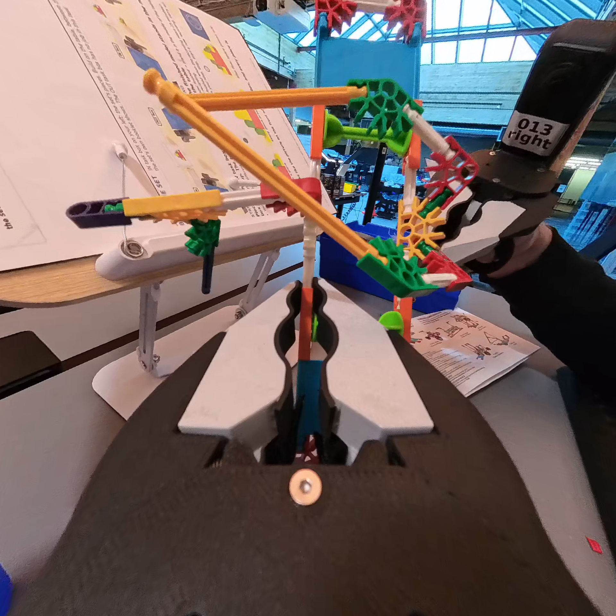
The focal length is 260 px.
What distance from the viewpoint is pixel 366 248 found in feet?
0.284

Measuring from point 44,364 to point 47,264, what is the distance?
23.4cm

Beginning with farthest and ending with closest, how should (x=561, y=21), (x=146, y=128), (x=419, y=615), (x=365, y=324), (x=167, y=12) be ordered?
(x=561, y=21) → (x=167, y=12) → (x=146, y=128) → (x=365, y=324) → (x=419, y=615)

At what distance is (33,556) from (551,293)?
49.5 cm

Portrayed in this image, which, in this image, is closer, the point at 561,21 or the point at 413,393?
the point at 413,393

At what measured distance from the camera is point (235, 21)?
13.243ft

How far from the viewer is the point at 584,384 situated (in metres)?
0.339

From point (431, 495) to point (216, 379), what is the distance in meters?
0.059

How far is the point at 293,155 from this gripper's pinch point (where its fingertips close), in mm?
267

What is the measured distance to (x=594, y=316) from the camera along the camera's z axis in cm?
28.5

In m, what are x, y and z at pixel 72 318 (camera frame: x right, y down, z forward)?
(-0.333, 0.015, 0.367)

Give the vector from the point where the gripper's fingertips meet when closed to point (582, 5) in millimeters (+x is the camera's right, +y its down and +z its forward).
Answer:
(3820, -4198, 3449)

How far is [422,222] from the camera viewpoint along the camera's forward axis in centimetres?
13.9

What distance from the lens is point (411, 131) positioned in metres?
0.120

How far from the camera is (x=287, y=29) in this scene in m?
3.729

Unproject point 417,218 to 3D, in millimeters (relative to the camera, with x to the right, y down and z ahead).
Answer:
(60, -48, 140)

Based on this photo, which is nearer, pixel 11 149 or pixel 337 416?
pixel 337 416

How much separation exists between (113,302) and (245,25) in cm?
685.0

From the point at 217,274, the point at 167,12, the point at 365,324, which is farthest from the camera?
the point at 217,274

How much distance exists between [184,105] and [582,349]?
44.0cm

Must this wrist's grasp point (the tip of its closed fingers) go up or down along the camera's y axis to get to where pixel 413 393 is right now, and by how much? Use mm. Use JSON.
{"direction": "down", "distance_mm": 39}

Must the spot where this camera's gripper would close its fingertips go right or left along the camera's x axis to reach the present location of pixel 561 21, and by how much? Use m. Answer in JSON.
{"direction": "right", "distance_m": 3.838}

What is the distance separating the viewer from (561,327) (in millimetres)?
303

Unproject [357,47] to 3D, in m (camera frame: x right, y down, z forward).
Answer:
(0.026, -0.136, 0.135)

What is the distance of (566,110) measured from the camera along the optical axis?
18.5 centimetres

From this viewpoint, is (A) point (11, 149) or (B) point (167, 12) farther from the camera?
(B) point (167, 12)

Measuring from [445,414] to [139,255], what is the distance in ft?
0.560
